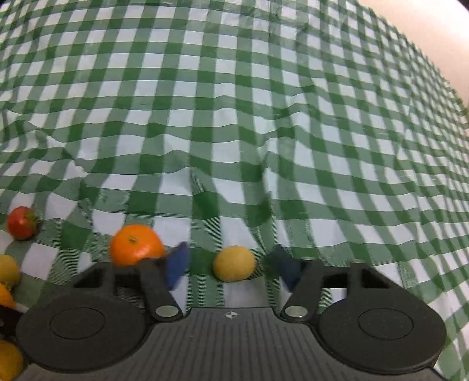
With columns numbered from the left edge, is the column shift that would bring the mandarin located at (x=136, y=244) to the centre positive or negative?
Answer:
Positive.
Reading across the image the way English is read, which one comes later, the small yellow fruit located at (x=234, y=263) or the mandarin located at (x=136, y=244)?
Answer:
The small yellow fruit.
